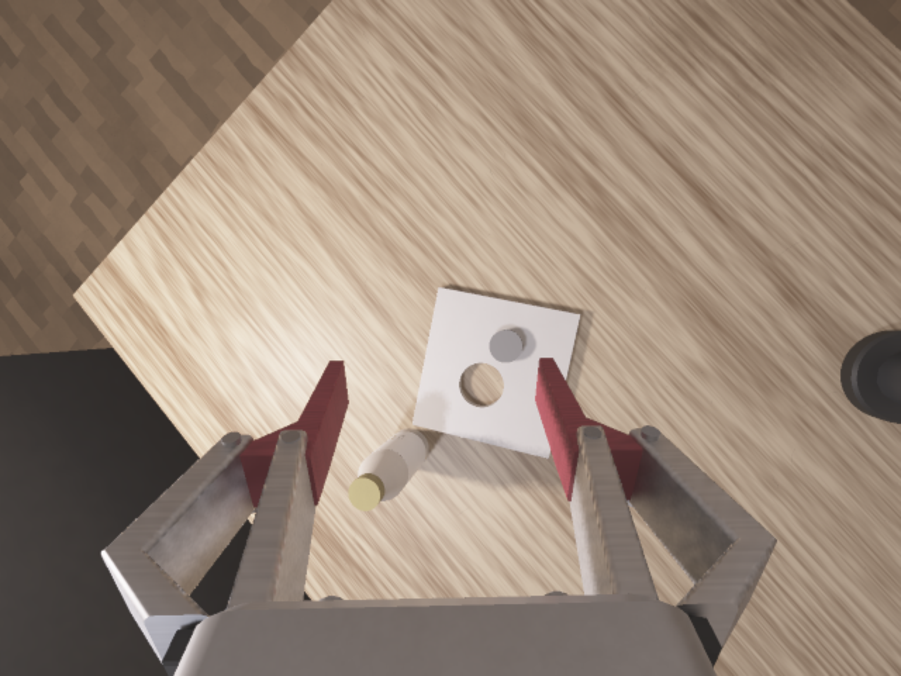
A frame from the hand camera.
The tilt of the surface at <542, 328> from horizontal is 0°.
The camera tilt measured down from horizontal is 79°.
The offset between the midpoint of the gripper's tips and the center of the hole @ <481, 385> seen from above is 0.06 meters.
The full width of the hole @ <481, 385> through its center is 0.05 meters.
